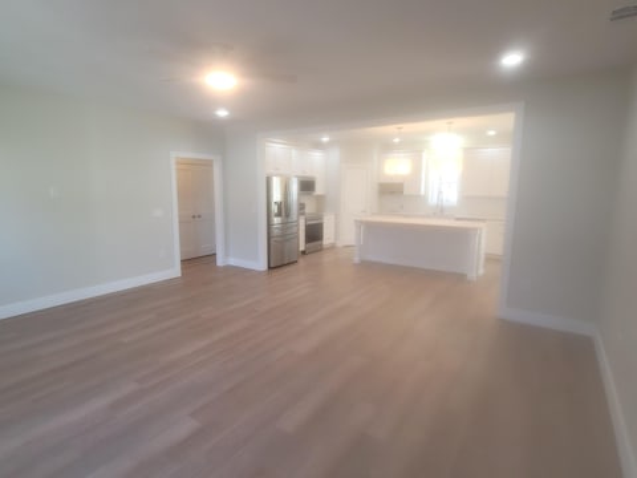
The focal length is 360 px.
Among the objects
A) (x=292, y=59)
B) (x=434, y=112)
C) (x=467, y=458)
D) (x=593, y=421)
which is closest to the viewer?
(x=467, y=458)

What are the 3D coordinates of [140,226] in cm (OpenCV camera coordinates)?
(-287, -20, 564)

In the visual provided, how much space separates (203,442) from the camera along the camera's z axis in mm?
2223

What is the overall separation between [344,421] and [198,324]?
7.51 feet

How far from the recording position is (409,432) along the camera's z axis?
7.84 feet

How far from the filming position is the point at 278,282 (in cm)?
599

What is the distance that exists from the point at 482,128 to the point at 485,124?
486 mm

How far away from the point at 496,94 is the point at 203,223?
6.14 m

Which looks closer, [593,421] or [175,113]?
[593,421]

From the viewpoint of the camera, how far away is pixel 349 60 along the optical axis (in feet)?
10.9

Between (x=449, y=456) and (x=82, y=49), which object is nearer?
(x=449, y=456)

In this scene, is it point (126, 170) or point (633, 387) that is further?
point (126, 170)

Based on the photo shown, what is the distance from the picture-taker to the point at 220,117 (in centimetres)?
609

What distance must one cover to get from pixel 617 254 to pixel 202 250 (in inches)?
281

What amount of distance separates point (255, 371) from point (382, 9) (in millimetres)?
2879

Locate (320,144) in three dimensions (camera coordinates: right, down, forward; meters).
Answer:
(0.02, -2.34, 8.96)

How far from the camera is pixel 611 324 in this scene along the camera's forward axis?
128 inches

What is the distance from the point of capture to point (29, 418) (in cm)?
239

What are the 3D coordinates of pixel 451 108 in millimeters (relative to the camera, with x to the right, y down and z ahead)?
(1622, -1608, 4570)

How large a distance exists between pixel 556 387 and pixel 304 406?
202cm

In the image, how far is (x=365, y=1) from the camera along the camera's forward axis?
2258mm

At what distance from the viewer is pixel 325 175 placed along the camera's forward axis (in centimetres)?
928

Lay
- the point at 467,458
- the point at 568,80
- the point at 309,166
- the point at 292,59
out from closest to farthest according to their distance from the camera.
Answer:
the point at 467,458
the point at 292,59
the point at 568,80
the point at 309,166
